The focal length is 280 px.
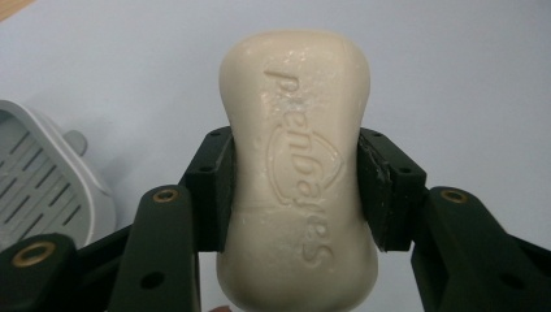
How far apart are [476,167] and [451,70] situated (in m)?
0.087

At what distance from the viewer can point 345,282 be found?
80 millimetres

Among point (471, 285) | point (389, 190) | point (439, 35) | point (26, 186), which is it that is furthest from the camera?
point (439, 35)

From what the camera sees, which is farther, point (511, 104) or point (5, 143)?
point (511, 104)

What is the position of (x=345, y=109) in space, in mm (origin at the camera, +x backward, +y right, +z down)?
(-84, 21, -14)

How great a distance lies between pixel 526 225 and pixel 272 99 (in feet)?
0.782

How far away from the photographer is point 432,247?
0.068 metres

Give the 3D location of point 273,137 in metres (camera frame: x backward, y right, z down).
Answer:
(-0.080, -0.001, -0.005)

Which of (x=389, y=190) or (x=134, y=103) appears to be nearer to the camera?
(x=389, y=190)

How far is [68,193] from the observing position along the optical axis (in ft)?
0.581

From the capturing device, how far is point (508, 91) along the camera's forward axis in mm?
240

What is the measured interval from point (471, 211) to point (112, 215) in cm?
19.1

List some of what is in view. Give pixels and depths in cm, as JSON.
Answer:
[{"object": "grey slotted soap dish", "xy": [40, 182], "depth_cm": 18.2}]

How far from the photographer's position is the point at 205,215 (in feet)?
0.252

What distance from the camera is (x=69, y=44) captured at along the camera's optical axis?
10.04 inches

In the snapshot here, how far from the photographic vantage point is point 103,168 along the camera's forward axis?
0.222 metres

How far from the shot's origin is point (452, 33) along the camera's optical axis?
10.02 inches

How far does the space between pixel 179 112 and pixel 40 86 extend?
0.126 metres
